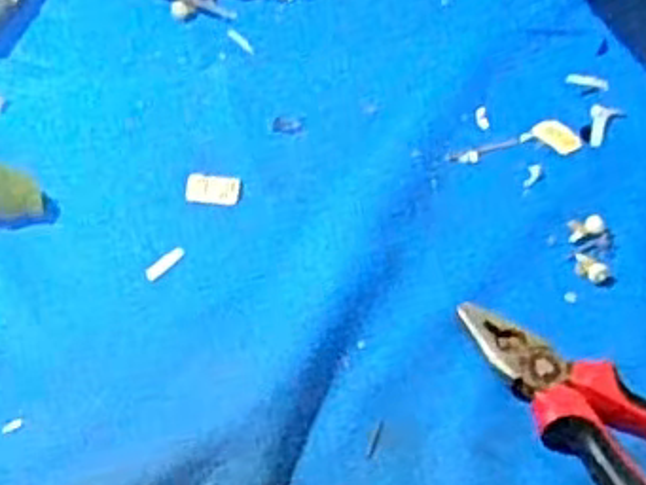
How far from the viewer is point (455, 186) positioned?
0.555m

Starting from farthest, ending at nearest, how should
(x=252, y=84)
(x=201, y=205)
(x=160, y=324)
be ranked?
(x=252, y=84) → (x=201, y=205) → (x=160, y=324)

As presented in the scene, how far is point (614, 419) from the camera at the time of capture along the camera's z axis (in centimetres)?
44.5

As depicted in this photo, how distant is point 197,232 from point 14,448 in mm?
143

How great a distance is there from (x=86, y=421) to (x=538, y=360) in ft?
0.633

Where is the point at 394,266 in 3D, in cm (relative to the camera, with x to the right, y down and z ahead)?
(3.4, 1.1, 51.8)

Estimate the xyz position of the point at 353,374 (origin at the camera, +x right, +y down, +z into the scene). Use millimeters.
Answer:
(13, 58, 473)

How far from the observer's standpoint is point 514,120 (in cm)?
58.7

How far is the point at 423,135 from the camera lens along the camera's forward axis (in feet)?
1.891

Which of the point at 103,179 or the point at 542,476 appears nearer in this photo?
the point at 542,476

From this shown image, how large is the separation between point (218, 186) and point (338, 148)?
0.069 m

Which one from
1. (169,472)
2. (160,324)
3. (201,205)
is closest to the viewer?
(169,472)

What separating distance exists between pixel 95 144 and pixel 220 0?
0.130 meters

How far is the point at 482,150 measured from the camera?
0.573 meters

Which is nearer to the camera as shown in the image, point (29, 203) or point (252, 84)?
point (29, 203)

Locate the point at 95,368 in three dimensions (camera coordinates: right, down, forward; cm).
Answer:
(-9.9, 5.5, 46.6)

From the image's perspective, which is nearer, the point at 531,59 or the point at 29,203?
the point at 29,203

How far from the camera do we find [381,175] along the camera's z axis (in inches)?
21.86

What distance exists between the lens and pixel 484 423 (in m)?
0.464

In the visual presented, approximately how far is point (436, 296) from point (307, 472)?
114 mm

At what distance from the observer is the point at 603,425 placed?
1.446 feet

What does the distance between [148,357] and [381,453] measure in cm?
11.0

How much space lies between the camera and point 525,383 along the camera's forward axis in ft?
1.511
